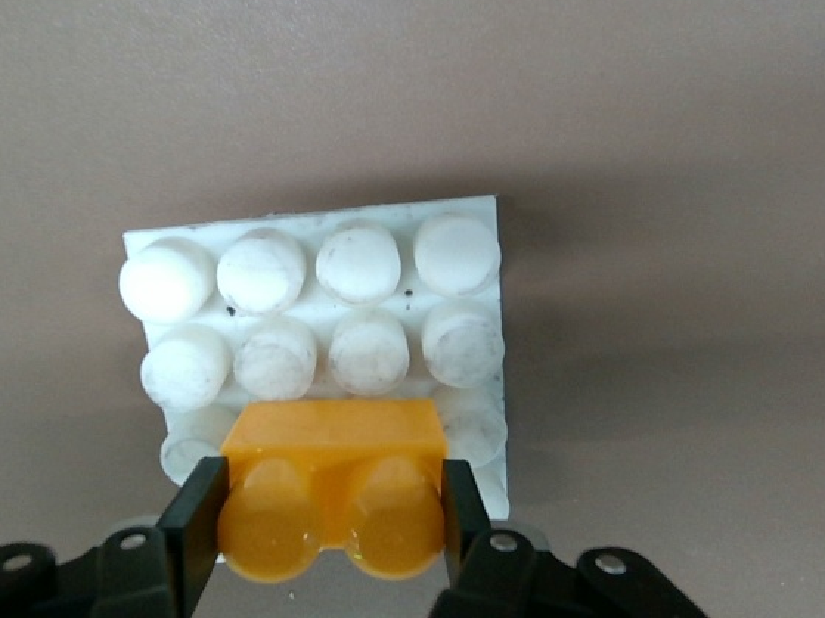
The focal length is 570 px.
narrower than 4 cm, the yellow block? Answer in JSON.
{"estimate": false}
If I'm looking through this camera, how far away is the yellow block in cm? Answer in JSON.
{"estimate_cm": 14.6}
